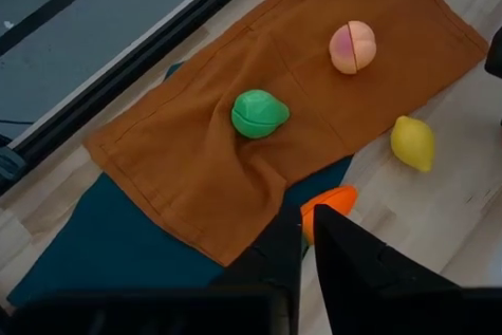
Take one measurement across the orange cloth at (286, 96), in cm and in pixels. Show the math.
Real span ≈ 20.4 cm
Endpoints: (231, 27), (337, 159)
Span in the image = sqrt((337 - 231)^2 + (159 - 27)^2) = 169 px
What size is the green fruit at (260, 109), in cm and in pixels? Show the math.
Real span ≈ 5.0 cm
Endpoints: (238, 132), (273, 97)
Span in the image = sqrt((273 - 238)^2 + (132 - 97)^2) = 49 px
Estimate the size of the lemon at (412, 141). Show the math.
Real span ≈ 5.0 cm
Endpoints: (412, 118), (412, 166)
Span in the image = 166 - 118 = 48 px
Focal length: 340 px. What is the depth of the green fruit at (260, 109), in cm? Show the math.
Distance from the camera = focal length * real span / span in the image = 340 * 5.0 / 49 = 34.7 cm
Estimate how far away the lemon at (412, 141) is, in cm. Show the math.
Distance from the camera = focal length * real span / span in the image = 340 * 5.0 / 48 = 35.4 cm
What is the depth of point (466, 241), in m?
0.361
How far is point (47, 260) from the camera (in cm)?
33.5
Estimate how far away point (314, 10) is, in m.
0.415
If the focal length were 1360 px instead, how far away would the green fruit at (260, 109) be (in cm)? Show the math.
Distance from the camera = focal length * real span / span in the image = 1360 * 5.0 / 49 = 138.8 cm
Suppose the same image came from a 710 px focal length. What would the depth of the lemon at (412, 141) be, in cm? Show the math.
Distance from the camera = focal length * real span / span in the image = 710 * 5.0 / 48 = 74.0 cm
